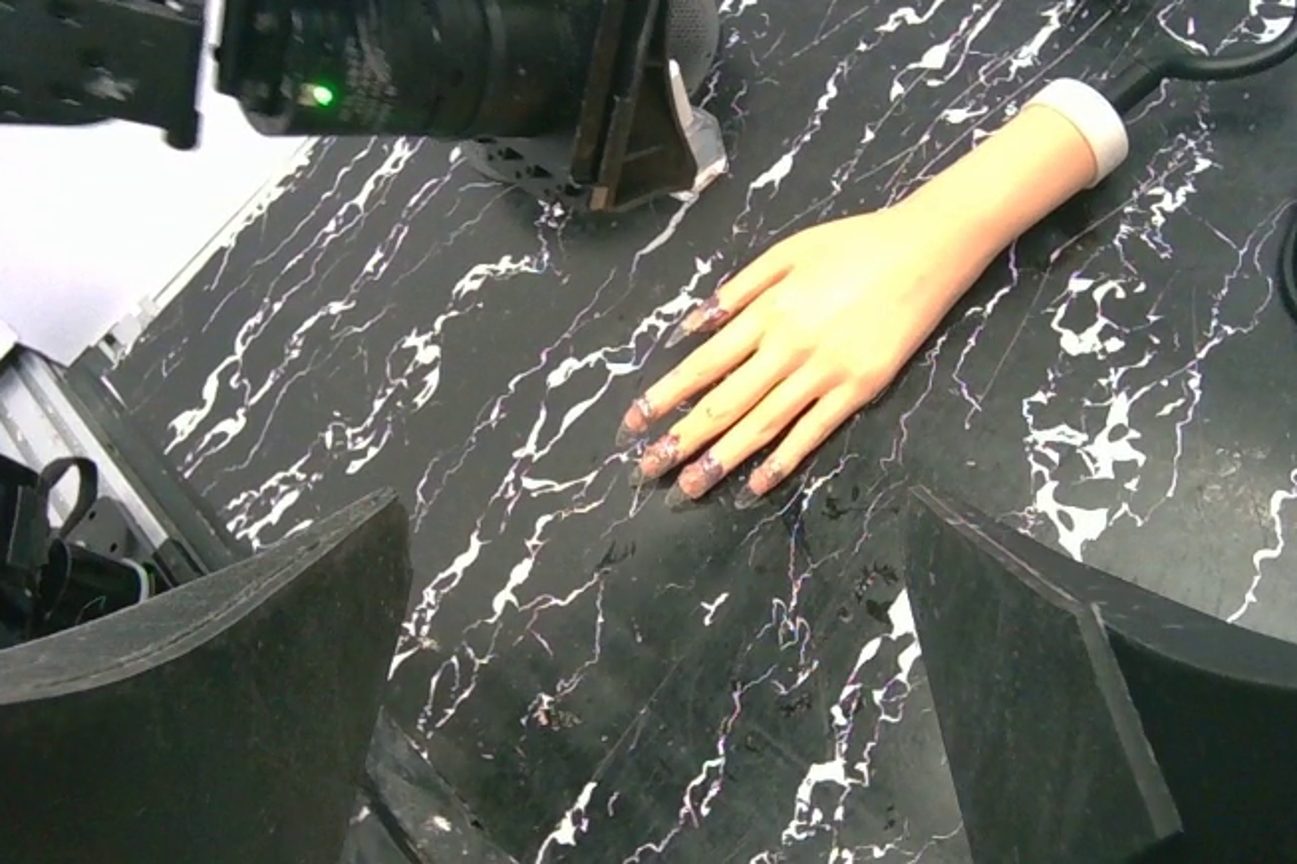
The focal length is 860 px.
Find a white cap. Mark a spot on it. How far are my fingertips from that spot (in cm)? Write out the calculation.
Where the fingertips would meet: pixel (625, 498), depth ≈ 14.9 cm
White cap: pixel (1069, 98), depth ≈ 37.8 cm
Ahead = object depth − fingertip depth = 37.8 − 14.9 = 22.9 cm
Right of the fingertips ≈ 18.4 cm
Down from the fingertips ≈ -14.9 cm
Straight-line distance = √(ahead² + right² + down²) = √(22.9² + 18.4² + (-14.9)²) = 32.9 cm
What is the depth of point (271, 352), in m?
0.572
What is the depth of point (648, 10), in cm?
31.7
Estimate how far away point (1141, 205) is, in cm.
39.1
